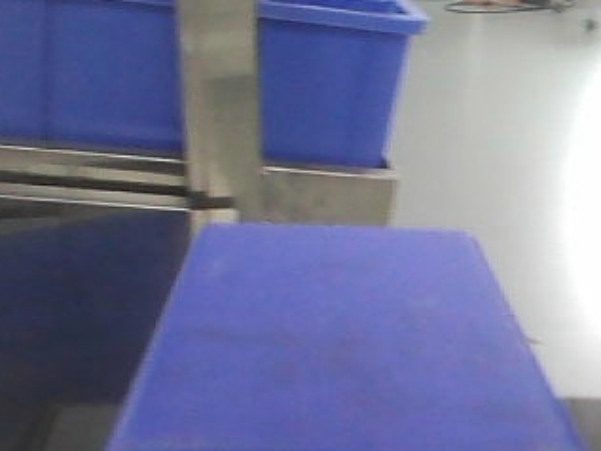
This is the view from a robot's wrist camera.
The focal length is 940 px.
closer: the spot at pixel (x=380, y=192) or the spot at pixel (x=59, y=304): spot at pixel (x=59, y=304)
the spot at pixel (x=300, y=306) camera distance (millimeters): 101
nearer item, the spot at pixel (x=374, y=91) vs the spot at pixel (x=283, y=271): spot at pixel (x=283, y=271)
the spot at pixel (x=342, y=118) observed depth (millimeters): 840
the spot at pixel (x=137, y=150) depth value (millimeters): 837
